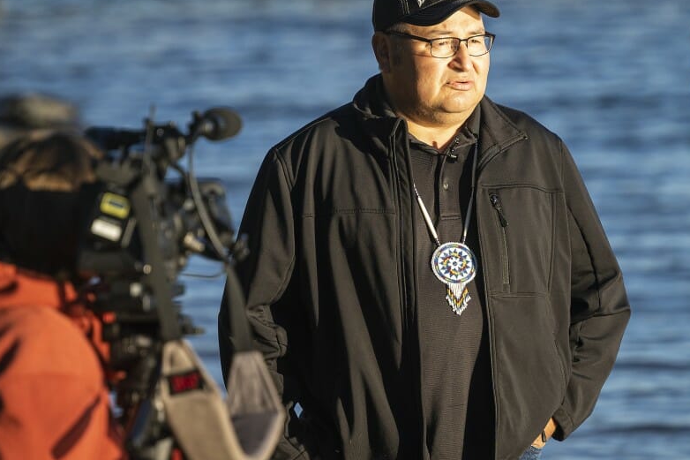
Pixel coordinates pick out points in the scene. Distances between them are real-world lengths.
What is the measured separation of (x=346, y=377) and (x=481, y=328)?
0.94 ft

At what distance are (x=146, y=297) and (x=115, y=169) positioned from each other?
0.70 ft

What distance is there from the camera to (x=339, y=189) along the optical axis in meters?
6.03

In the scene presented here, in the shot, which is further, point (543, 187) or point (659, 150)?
point (659, 150)

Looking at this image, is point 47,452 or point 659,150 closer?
point 47,452

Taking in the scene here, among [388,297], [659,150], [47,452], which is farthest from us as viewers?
[659,150]

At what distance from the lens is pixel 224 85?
3296 centimetres

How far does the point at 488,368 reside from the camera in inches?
232

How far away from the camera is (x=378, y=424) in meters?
5.87

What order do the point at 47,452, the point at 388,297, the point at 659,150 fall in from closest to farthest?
the point at 47,452 < the point at 388,297 < the point at 659,150

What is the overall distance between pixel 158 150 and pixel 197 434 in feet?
1.59

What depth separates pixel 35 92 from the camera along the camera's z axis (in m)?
33.9

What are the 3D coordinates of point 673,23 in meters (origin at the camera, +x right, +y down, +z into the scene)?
(4.11, -2.58, 37.47)

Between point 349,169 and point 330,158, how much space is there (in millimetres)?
52

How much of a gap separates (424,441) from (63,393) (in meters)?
1.57

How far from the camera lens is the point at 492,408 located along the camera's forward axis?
5.88 metres

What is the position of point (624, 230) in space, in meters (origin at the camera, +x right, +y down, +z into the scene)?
(1.80, 0.00, 19.26)

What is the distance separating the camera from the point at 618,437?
12151 millimetres

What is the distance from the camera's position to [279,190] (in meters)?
6.05

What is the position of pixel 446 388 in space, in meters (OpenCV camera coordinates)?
(0.20, 0.31, 5.88)

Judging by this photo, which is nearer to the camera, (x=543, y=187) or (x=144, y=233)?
(x=144, y=233)

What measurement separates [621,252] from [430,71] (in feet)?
40.4

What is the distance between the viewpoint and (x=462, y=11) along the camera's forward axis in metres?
6.10
